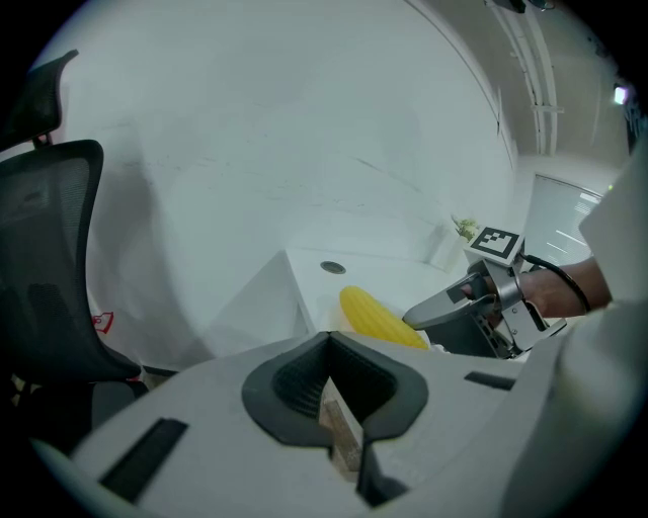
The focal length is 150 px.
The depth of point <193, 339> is 474 millimetres.
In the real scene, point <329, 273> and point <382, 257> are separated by 347 millimetres, point to point.
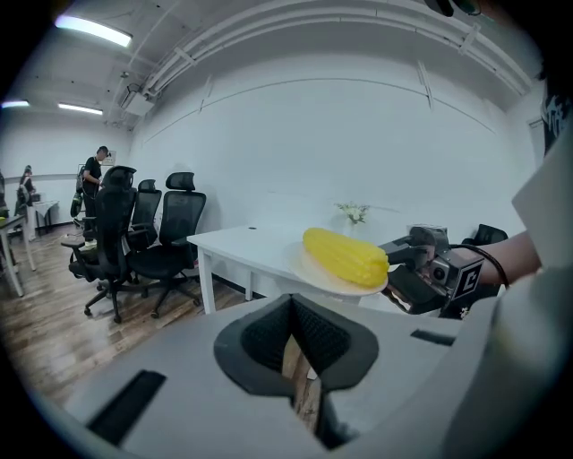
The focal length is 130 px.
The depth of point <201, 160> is 1373 millimetres.
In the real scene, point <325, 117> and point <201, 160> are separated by 1431 millimetres, point to point.
